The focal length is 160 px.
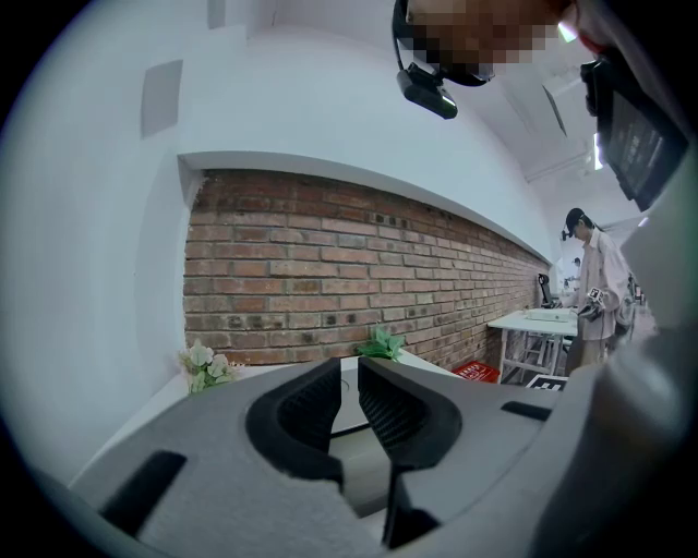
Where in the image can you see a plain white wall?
(99, 252)

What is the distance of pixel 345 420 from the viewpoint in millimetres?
215

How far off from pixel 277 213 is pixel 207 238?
0.836ft

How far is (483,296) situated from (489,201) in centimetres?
65.0

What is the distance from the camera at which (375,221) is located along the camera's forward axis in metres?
0.671

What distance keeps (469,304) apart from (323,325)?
0.891 m

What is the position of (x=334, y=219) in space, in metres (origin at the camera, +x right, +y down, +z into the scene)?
(-0.055, -0.225, 0.605)

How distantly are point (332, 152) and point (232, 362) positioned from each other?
2.489 feet

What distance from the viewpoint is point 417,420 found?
5.3cm

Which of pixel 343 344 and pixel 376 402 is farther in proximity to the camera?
pixel 343 344

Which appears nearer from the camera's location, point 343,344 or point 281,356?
point 281,356

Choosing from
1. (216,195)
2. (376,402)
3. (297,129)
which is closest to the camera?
(376,402)

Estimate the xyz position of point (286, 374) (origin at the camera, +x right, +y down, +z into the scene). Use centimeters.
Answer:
(-3.5, 5.4, 8.1)

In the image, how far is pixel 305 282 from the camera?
54.9 centimetres

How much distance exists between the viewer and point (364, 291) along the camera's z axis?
62.6 centimetres

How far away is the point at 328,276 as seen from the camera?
0.581 metres

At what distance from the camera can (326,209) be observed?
0.596 m

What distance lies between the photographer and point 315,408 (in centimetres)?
7.4
